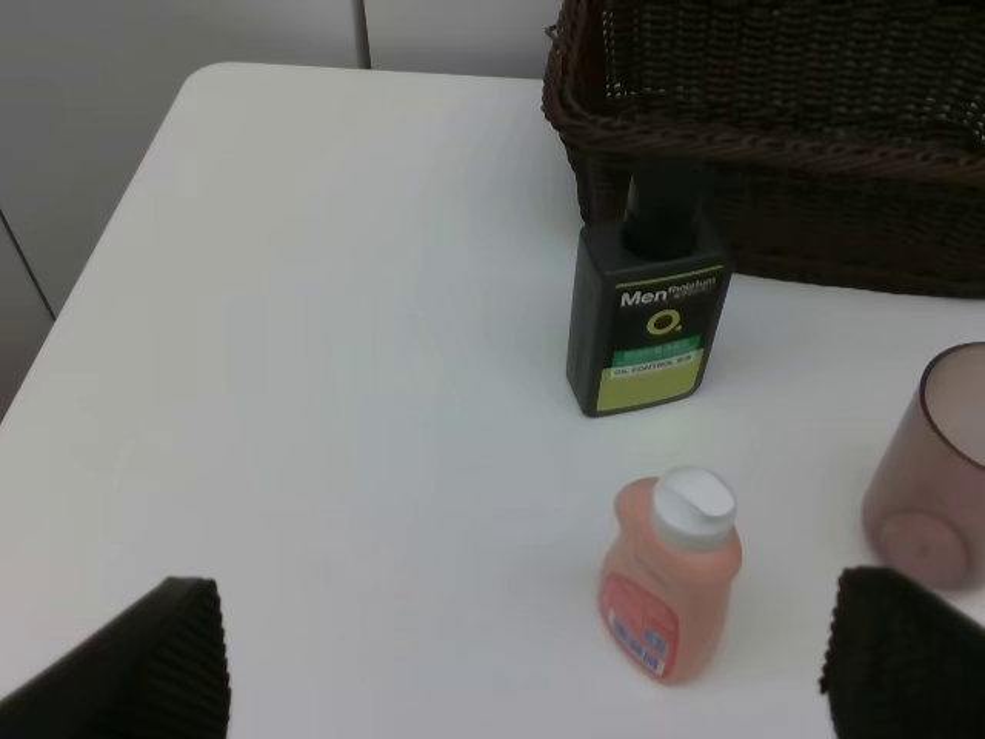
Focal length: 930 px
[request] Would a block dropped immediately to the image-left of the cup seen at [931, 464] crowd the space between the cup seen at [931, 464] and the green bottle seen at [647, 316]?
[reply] Yes
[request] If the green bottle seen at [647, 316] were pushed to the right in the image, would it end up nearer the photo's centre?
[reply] No
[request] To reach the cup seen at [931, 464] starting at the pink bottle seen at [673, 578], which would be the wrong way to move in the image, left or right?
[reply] Left
